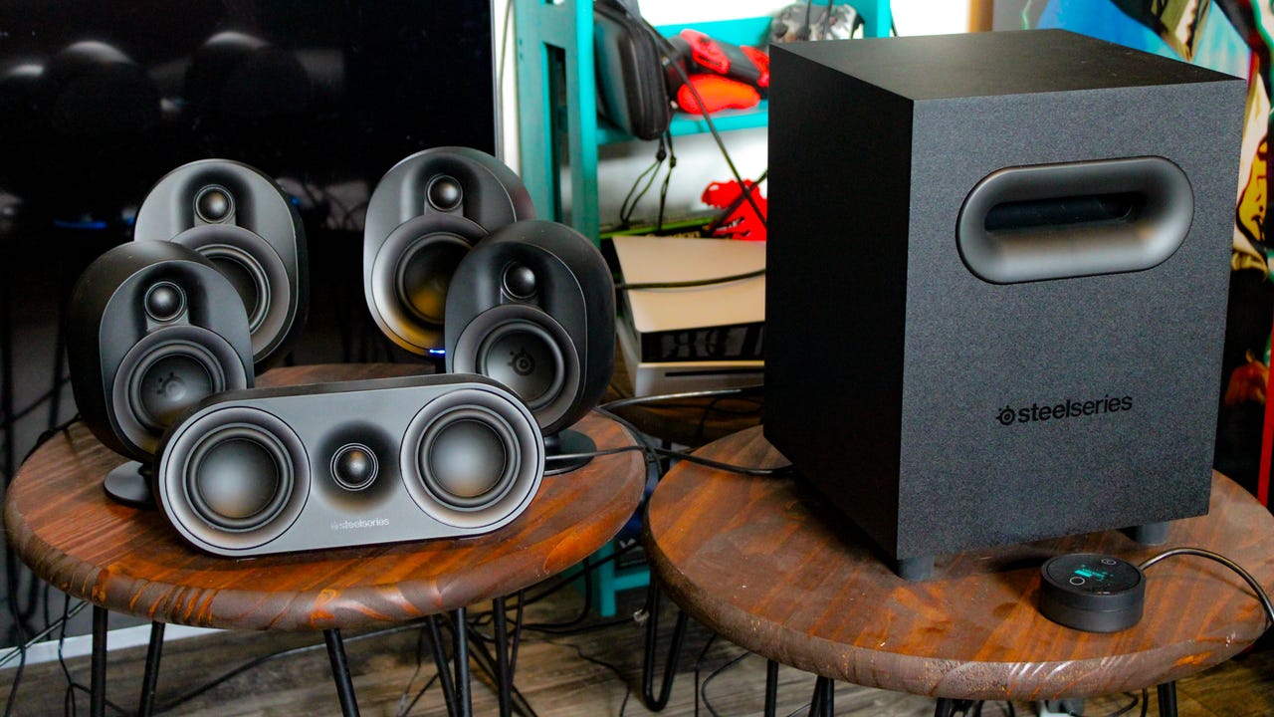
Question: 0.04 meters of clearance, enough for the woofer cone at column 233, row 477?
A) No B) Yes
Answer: A

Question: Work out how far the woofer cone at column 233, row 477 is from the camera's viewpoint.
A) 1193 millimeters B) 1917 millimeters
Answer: A

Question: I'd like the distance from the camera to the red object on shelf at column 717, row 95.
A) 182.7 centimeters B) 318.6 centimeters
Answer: A

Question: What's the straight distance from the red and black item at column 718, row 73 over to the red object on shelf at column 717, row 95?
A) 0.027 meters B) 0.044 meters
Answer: B

